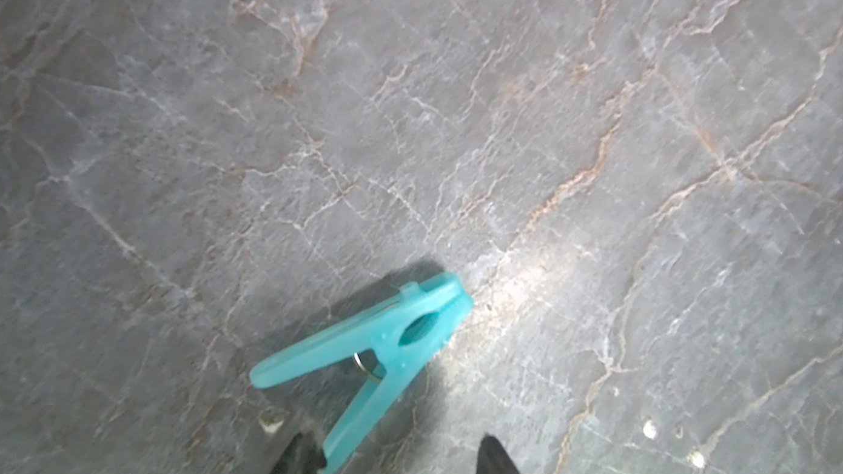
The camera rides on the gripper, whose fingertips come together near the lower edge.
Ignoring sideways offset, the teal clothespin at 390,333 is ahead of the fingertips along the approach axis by 1.5 centimeters.
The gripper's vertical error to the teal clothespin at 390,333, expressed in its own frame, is 2.0 centimeters up.
